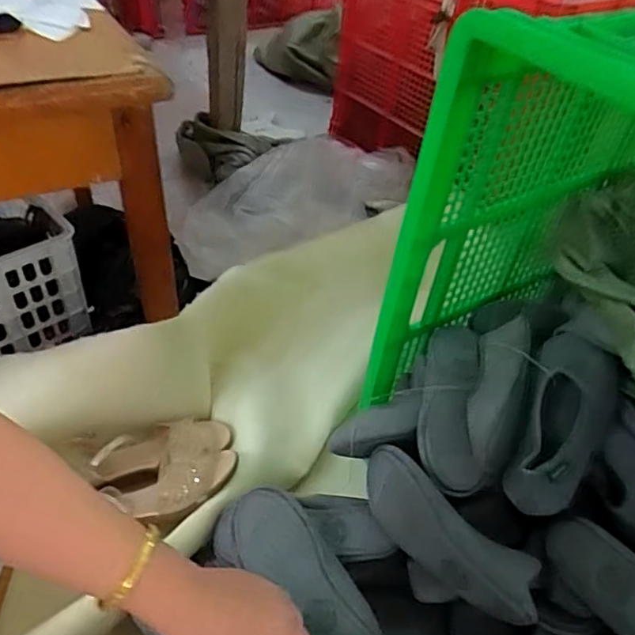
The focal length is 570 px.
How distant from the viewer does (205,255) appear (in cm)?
117.2

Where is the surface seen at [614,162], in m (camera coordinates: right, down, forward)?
(0.419, -0.219, 0.820)

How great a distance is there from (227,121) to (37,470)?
4.846 feet

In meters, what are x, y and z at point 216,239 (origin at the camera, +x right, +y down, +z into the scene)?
(-0.213, -0.164, 1.190)

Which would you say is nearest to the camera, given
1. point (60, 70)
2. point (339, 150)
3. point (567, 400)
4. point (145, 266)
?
point (60, 70)

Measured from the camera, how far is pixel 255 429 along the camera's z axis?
88.9cm

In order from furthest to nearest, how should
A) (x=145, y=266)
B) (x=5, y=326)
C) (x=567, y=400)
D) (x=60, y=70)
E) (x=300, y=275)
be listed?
1. (x=300, y=275)
2. (x=5, y=326)
3. (x=145, y=266)
4. (x=567, y=400)
5. (x=60, y=70)

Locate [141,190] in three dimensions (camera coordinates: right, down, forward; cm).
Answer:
(-21.8, -15.7, 70.1)

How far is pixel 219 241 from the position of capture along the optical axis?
1.190m

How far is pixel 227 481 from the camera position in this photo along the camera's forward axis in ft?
2.498

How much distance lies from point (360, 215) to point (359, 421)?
2.825ft

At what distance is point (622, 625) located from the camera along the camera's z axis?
0.573m

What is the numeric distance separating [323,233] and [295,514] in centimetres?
72.4

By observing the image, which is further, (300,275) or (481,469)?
(300,275)

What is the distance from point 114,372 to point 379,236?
663 millimetres

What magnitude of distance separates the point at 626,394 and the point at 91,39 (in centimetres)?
74.7

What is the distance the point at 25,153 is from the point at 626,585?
743 mm

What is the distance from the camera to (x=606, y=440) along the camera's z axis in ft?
2.242

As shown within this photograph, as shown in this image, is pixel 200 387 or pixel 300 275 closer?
pixel 200 387

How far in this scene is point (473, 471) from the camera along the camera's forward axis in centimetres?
66.2

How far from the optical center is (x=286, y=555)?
65.2cm

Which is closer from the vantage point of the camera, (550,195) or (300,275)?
(550,195)

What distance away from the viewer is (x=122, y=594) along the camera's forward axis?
14.05 inches
